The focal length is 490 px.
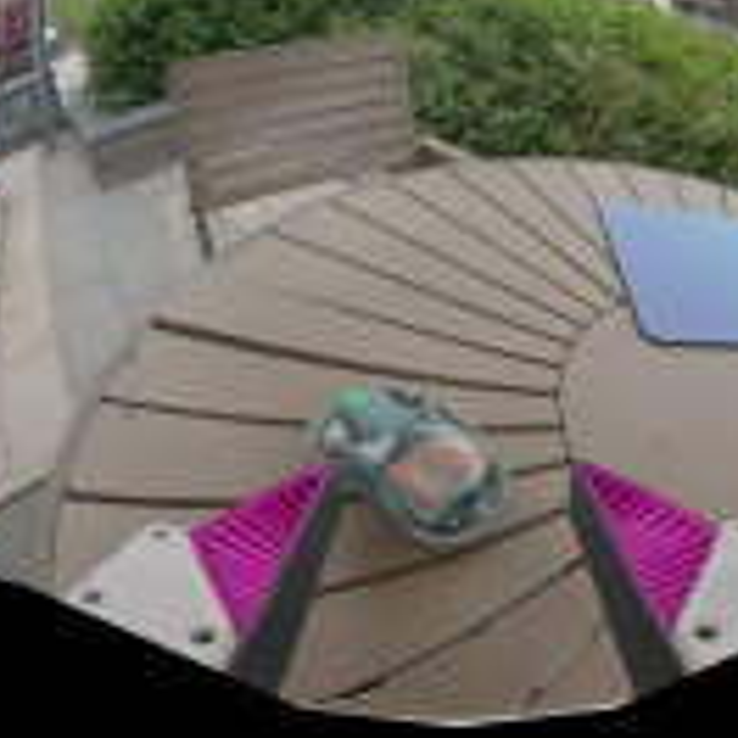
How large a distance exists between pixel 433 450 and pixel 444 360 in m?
0.09

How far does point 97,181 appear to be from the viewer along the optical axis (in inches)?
97.21

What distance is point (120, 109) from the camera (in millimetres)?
2511

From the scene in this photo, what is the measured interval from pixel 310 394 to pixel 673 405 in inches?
8.23

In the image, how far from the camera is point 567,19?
1.99 metres

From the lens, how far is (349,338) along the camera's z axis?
1.016 ft

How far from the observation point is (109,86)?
2406 millimetres

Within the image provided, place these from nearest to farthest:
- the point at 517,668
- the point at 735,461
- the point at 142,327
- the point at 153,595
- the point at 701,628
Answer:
the point at 701,628
the point at 153,595
the point at 517,668
the point at 735,461
the point at 142,327

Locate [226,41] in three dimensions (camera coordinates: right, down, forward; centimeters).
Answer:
(-104.4, -204.1, 257.8)

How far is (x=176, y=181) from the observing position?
8.186ft

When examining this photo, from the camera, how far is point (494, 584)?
0.19 metres

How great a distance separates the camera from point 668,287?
31.5cm

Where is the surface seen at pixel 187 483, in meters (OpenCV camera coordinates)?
(-0.094, 0.061, 0.235)

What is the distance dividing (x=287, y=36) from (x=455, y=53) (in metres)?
1.40

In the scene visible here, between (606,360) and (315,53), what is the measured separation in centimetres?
83.6

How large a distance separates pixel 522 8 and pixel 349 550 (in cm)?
285.9

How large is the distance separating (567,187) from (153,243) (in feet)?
6.50

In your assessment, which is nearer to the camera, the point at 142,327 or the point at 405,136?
the point at 142,327

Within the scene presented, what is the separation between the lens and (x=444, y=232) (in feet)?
1.31

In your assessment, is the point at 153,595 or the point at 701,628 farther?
the point at 153,595

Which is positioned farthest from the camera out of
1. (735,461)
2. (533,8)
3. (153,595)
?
(533,8)

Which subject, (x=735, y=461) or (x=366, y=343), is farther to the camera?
(x=366, y=343)

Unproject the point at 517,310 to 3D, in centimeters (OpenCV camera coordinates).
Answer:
(10.0, -3.9, 32.0)
